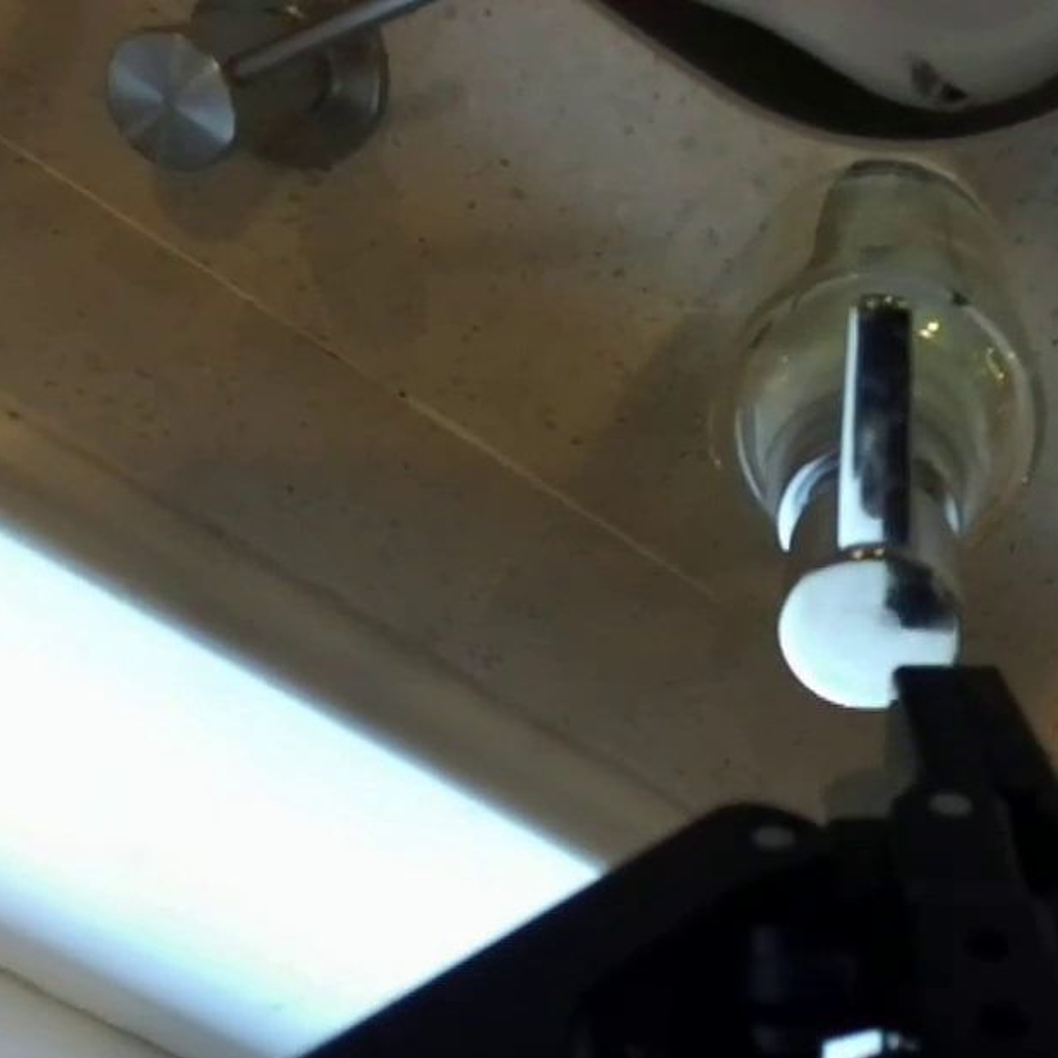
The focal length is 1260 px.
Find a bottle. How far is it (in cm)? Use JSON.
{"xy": [878, 408], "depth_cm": 19.7}
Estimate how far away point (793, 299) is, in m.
0.25
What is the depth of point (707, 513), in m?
0.40
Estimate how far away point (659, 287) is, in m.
0.36
